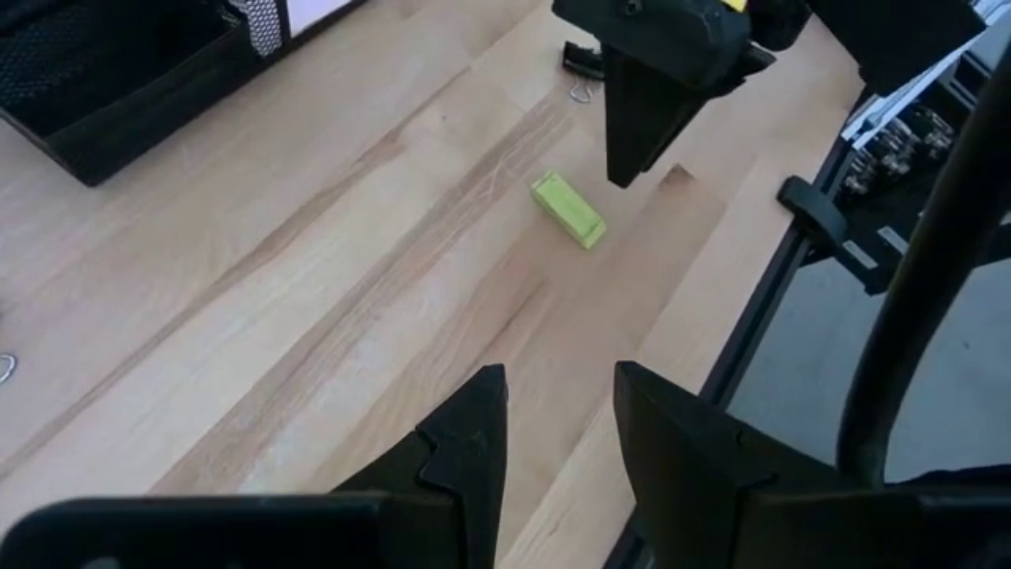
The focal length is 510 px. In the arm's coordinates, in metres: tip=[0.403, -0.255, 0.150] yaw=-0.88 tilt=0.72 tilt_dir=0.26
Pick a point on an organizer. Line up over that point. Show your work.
Organizer: at (117, 65)
Where the gripper would land: (423, 416)
Offset right in the image ≈ -0.159 m
Offset up in the image ≈ 0.166 m
Image right, in the arm's axes = (cos(yaw), sin(yaw)) = (cos(-0.88), sin(-0.88)) = (0.637, -0.771)
Image up, in the arm's axes = (-sin(yaw), cos(yaw)) = (0.771, 0.637)
Move = offset right × image right + offset up × image up = -0.159 × (0.637, -0.771) + 0.166 × (0.771, 0.637) = (0.027, 0.228) m
Goal = tip + move = (0.403, -0.255) + (0.027, 0.228) = (0.430, -0.027) m
Length of the move = √(0.027² + 0.228²) = 0.230 m
Lined up before moving (within 0.02 m)? 0.230 ≥ 0.02, so no
